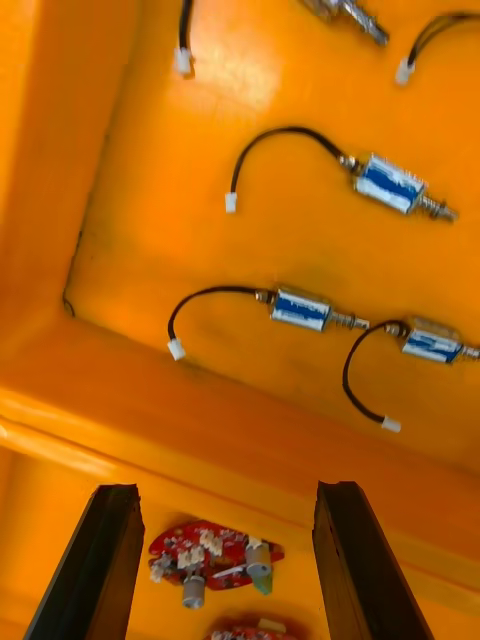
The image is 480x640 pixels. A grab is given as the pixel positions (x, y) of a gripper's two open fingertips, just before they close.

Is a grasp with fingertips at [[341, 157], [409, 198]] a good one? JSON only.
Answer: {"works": false, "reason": "too_narrow"}

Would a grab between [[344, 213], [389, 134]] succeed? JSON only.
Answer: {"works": true}

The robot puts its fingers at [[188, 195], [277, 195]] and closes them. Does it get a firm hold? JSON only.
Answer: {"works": true}

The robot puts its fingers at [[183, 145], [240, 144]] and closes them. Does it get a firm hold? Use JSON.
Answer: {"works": false, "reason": "misses"}

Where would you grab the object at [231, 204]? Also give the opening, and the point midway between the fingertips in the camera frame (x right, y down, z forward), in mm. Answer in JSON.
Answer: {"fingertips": [[205, 185], [260, 191]], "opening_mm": 26, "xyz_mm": [1, -58, 186]}

